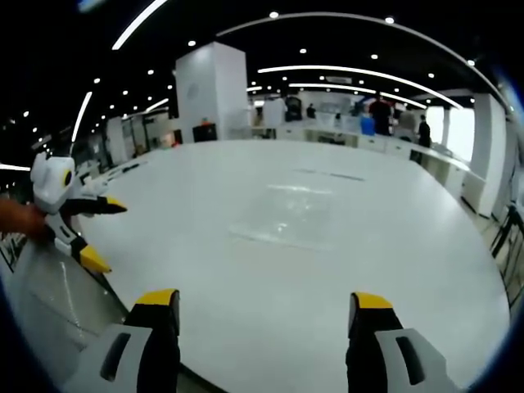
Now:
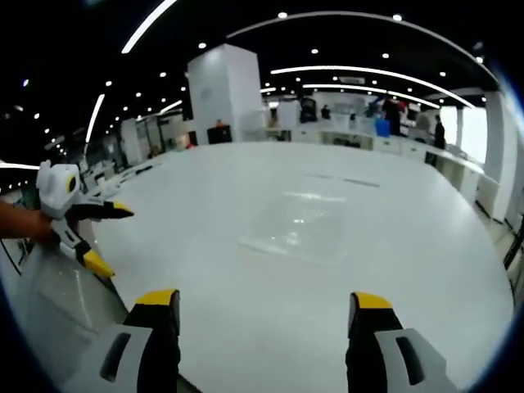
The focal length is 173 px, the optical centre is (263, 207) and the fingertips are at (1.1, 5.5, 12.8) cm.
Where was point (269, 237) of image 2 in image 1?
[258, 227]
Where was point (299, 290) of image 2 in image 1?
[291, 276]
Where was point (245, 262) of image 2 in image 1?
[236, 252]
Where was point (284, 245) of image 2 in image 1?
[273, 234]
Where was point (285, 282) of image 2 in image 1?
[277, 269]
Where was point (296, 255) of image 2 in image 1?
[286, 244]
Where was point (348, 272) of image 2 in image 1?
[337, 260]
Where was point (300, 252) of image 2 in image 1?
[289, 241]
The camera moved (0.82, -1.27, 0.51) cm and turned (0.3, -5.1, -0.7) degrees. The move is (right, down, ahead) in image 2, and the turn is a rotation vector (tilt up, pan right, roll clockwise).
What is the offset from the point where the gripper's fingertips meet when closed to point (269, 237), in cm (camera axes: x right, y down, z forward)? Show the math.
Same point in image 1: (258, 227)
Lens distortion: small
Corrected for the turn = (258, 227) rotated by (-0.3, 5.1, 0.7) degrees = (273, 228)
Disparity in y = 228 − 237 = -9 px, too small to triangulate
Estimated depth ≈ 29.8 cm
Right of the camera ≈ 1.2 cm
Down from the camera ≈ 5.2 cm
From the fingertips = (right, down, depth) − fingertips = (1.2, 5.2, 29.8) − (1.1, 5.5, 12.8) = (0.1, -0.3, 17.0) cm
If I closed now, would that point be between the fingertips? no
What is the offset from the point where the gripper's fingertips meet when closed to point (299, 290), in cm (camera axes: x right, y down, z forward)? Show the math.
Same point in image 1: (291, 276)
Lens distortion: too large to triangulate
Estimated depth ≈ 20.0 cm
Right of the camera ≈ 4.6 cm
Down from the camera ≈ 10.6 cm
From the fingertips = (right, down, depth) − fingertips = (4.6, 10.6, 20.0) − (1.1, 5.5, 12.8) = (3.5, 5.1, 7.2) cm
If I closed now, would that point be between the fingertips? no
